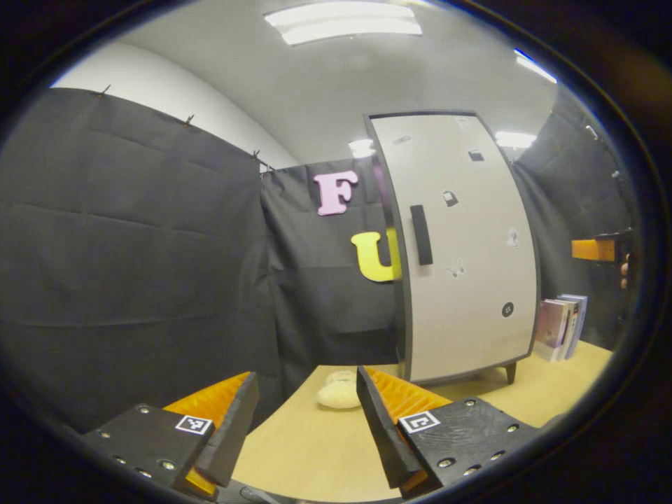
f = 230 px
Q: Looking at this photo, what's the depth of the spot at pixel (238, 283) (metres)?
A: 1.100 metres
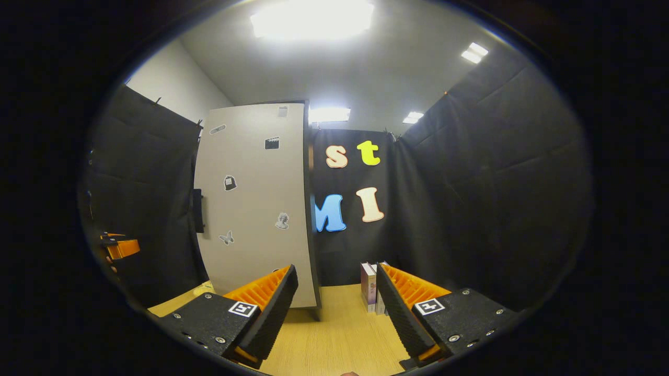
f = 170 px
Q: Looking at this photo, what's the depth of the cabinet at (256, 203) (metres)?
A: 0.314 metres
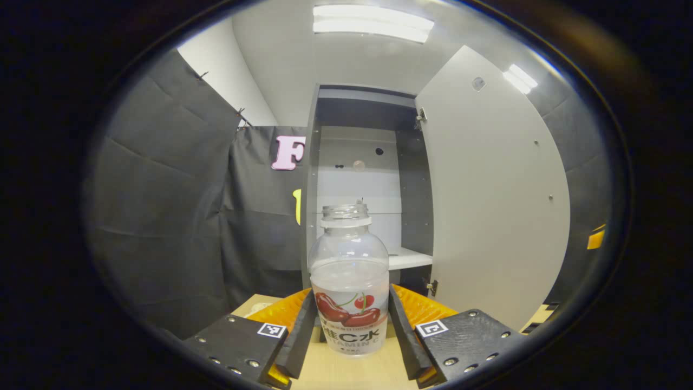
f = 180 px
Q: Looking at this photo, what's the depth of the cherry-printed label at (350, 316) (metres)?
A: 0.088 metres
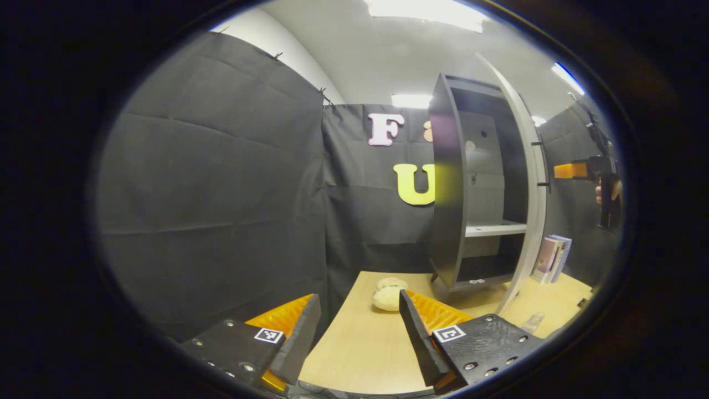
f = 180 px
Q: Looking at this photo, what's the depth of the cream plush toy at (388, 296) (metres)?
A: 0.551 metres
